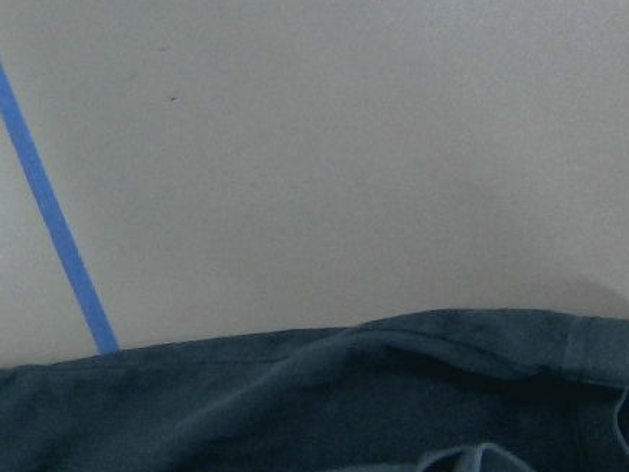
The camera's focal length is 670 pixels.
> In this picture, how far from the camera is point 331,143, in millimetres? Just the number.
259
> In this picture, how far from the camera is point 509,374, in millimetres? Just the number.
232
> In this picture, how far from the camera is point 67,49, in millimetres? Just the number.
295
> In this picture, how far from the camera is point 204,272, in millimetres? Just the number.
275
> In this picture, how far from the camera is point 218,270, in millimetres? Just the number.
273
